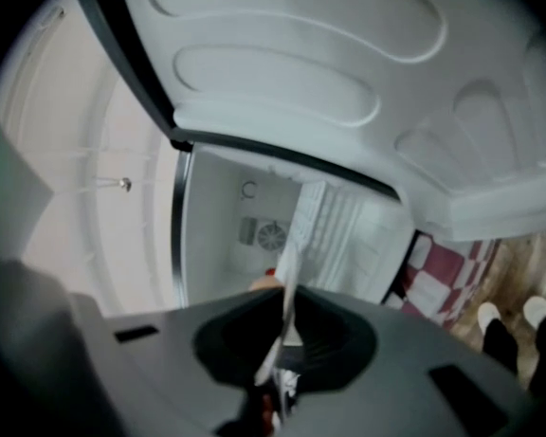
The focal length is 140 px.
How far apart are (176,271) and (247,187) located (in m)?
0.270

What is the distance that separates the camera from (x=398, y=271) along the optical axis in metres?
0.235

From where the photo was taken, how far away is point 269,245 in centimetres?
43.0

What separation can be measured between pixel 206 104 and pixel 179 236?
0.632 ft

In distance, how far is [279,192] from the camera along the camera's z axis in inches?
15.83

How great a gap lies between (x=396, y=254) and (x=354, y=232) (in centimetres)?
17.2

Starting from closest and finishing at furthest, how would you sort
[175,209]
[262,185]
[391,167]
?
[391,167] → [175,209] → [262,185]

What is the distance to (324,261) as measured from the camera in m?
0.460

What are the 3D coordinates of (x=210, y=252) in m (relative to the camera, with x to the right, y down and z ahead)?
(-0.147, 0.080, 0.323)

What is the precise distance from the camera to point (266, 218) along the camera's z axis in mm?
420

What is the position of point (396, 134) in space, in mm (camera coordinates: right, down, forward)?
(96, -67, 79)

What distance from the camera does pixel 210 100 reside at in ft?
0.299

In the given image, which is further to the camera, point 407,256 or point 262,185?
point 262,185

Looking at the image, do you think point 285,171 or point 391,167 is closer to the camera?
point 391,167

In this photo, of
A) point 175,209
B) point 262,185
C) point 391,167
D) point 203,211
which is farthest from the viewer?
point 262,185

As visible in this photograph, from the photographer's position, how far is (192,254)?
9.56 inches

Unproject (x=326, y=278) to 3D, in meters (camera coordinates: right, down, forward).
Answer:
(0.192, 0.218, 0.476)

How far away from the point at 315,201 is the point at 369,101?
0.181m

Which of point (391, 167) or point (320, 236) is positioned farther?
point (320, 236)

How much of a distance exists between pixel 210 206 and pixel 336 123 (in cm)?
25.5

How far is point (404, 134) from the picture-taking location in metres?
0.075

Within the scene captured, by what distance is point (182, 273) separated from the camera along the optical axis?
8.93 inches
